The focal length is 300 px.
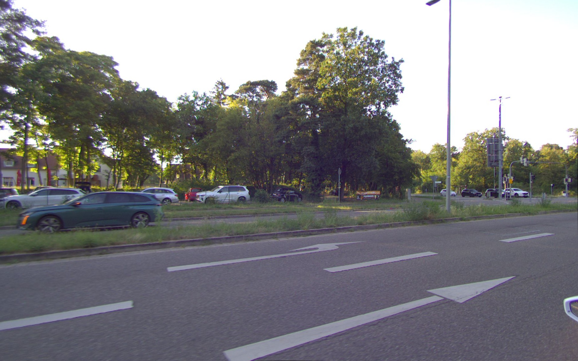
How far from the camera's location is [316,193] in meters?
31.4

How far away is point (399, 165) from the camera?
37.0m

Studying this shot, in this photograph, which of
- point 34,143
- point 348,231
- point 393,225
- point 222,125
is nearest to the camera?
point 348,231

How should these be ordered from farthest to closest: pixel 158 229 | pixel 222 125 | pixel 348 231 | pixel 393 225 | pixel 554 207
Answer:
1. pixel 222 125
2. pixel 554 207
3. pixel 393 225
4. pixel 348 231
5. pixel 158 229

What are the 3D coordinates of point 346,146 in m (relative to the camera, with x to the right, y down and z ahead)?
(5.28, -3.31, 28.20)

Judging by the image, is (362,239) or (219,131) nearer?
(362,239)

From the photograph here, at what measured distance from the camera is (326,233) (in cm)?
854

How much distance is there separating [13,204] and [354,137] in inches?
1039

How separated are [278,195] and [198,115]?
16.0 m

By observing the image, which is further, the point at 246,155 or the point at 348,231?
the point at 246,155

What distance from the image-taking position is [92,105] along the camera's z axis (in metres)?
29.6

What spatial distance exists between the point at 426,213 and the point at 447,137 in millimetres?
4191

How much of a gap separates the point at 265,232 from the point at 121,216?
20.9 feet

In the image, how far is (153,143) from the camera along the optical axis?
34.3 metres

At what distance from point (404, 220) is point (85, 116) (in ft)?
100

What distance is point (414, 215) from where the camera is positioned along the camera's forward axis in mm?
11383

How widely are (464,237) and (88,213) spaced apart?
40.3ft

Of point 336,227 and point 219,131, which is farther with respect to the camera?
point 219,131

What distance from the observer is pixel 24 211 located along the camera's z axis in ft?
53.4

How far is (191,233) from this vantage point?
7345 millimetres

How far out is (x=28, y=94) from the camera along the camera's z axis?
86.6 ft

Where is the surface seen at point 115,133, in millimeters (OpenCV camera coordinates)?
(-18600, -4999, 31444)

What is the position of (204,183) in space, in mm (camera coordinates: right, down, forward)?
(-11065, 137, 37927)
